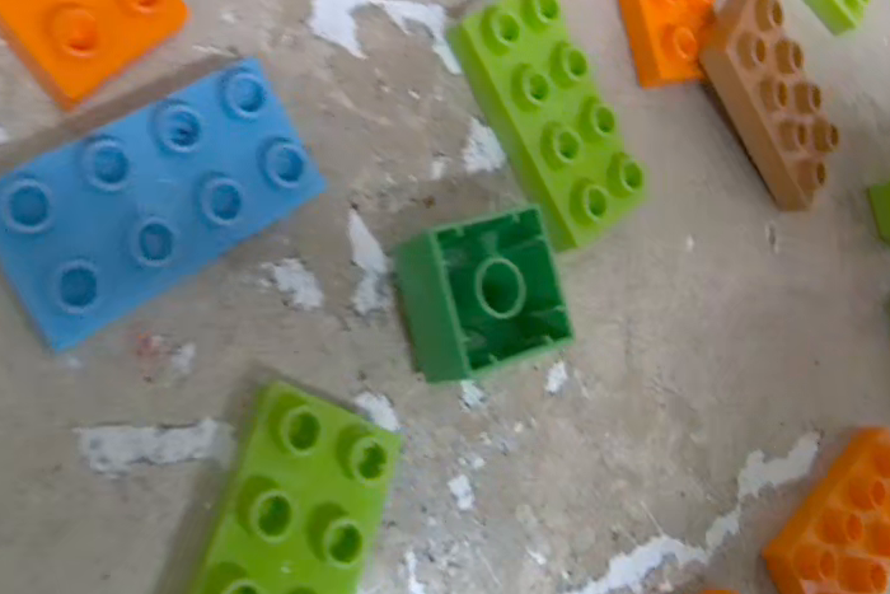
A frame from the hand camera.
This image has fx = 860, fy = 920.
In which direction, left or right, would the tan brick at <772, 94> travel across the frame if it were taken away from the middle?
right
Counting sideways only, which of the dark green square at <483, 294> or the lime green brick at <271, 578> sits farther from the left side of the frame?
the dark green square
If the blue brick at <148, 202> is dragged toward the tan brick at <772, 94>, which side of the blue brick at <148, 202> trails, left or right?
left
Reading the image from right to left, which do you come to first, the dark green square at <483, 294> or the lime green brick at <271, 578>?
the dark green square
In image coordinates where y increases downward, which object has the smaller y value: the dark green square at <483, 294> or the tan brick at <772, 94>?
the tan brick
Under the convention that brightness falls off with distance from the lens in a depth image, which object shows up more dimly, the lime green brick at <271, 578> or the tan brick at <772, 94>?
the tan brick
